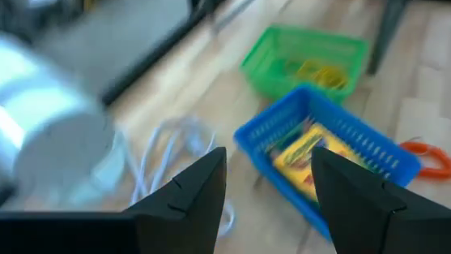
The green basket at pixel <303, 61> remains still. In the picture, must the blue basket at pixel <362, 142> travel down or up to get to it?
up
To bring the blue basket at pixel <362, 142> to the white cylinder, should the robot move it toward the left or the right side of the image?
left
Okay, so there's the blue basket at pixel <362, 142>. Is the green basket at pixel <303, 61> farther from the camera than that, or closer?
farther
Depth from the camera, the green basket at pixel <303, 61> as reference: is the yellow crayon box at pixel <303, 152> farther or closer?
closer
Looking at this photo, which direction (right or left) should the gripper shift to line up with the green basket at pixel <303, 61>?
right
With respect to the white cylinder at pixel <34, 116>, what is the relative position of the yellow crayon box at pixel <303, 152> along the camera's left/right, up/down and forward/back axes?
0.236 meters to the right, then 0.042 meters down, then 0.076 meters forward
